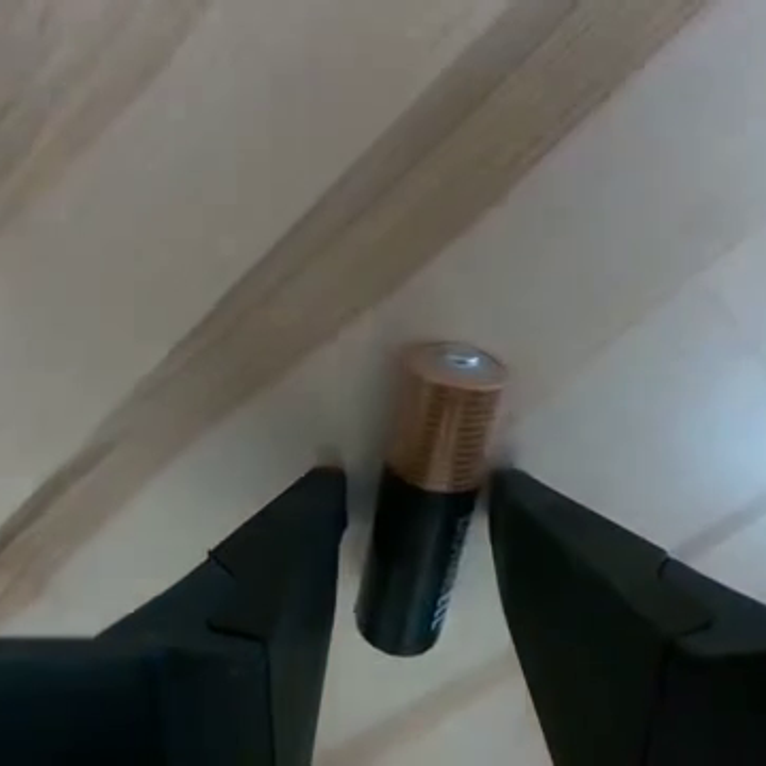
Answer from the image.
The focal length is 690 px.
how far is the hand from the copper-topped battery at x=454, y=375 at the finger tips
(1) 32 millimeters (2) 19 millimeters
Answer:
1
